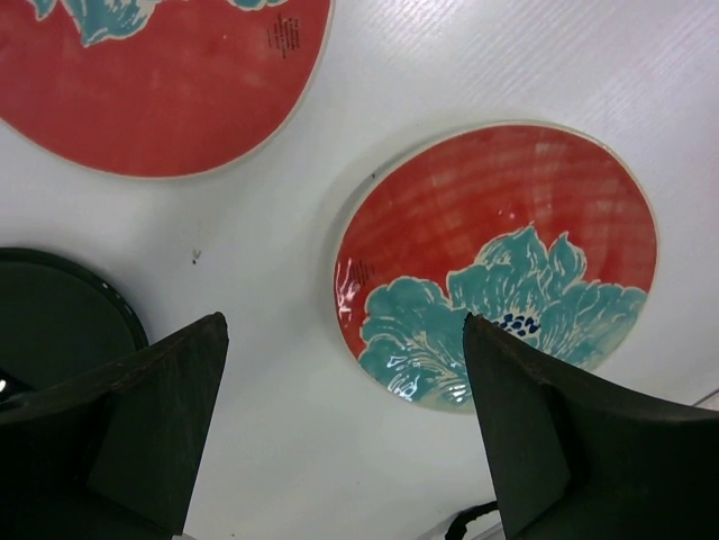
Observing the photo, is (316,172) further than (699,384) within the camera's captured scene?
No

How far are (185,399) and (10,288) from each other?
269mm

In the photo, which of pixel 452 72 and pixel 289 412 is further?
pixel 289 412

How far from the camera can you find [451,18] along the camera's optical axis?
0.246m

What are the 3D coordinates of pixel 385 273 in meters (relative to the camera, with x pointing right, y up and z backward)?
(0.015, -0.002, -0.299)

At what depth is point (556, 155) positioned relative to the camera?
261 mm

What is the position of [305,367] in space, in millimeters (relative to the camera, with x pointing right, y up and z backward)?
(-47, -77, -349)

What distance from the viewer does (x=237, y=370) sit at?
34.9cm

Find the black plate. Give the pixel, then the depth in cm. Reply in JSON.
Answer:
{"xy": [52, 326], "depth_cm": 31.5}

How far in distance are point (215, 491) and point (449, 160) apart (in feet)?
1.193

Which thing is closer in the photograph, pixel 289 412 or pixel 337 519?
pixel 289 412

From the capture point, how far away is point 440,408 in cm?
33.8

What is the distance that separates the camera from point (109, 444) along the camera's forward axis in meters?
0.081

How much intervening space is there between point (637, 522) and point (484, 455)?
368 millimetres

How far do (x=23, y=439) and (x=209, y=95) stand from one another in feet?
0.749

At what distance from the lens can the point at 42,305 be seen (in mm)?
306

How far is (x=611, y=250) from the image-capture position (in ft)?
0.957

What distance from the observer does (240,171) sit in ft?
0.924
